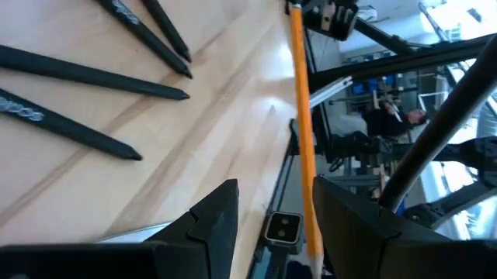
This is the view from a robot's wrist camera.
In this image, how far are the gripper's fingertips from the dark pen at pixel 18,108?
0.123m

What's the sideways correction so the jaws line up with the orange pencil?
Right 0.019m

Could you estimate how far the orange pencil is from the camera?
0.132m

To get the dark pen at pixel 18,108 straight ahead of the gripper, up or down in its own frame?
Up

